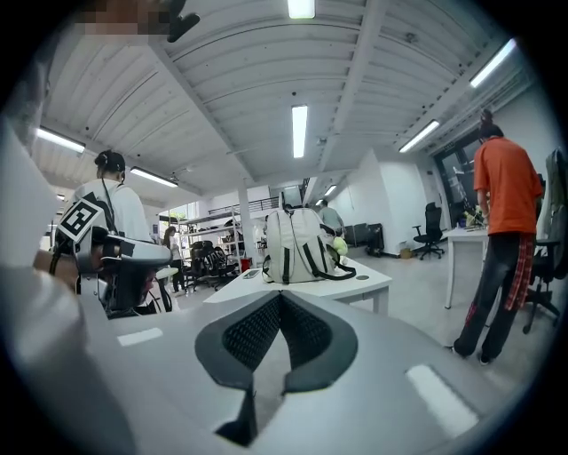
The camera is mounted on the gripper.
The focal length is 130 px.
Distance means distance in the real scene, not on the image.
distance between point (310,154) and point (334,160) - 3 ft
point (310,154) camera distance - 10 ft
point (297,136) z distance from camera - 6 ft
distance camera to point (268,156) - 10 ft
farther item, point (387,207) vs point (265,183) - point (265,183)
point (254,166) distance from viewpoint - 11 ft
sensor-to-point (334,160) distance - 11 ft
